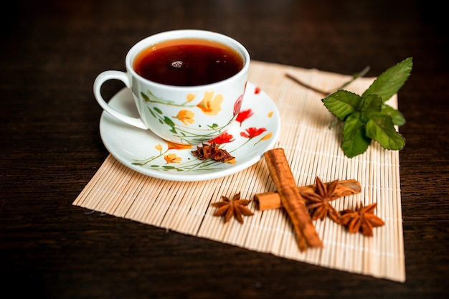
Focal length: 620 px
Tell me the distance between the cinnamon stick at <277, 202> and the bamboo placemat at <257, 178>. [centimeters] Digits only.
4.0

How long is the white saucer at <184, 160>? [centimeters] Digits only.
14.1

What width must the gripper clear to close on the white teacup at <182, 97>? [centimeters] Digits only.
8.8

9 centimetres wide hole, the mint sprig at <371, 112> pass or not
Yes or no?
yes

